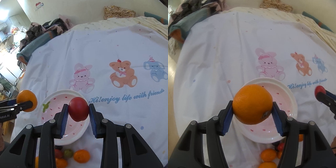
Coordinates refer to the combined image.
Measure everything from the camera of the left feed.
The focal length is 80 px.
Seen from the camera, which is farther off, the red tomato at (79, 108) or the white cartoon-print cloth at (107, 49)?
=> Probably the white cartoon-print cloth.
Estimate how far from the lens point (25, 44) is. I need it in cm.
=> It's roughly 60.5 cm from the lens.
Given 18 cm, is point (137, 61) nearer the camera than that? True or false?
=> false
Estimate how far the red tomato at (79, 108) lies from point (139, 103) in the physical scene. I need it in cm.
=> 19.5 cm
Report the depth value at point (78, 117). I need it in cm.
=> Estimated at 10.5 cm.
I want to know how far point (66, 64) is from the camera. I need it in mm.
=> Around 406 mm.
